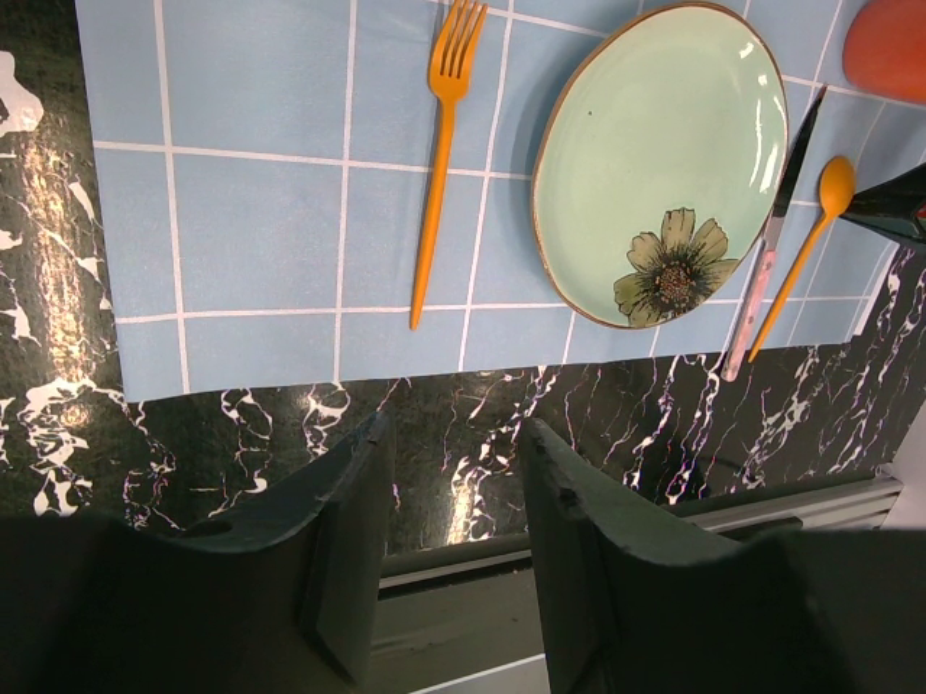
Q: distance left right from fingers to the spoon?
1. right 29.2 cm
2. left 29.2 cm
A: 1
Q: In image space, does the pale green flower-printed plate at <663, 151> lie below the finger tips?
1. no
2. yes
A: 1
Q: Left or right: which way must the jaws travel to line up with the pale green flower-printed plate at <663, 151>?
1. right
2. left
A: 1
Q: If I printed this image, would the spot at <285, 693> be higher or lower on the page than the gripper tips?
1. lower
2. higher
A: 1
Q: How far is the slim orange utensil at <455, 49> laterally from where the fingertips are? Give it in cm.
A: left 0.5 cm
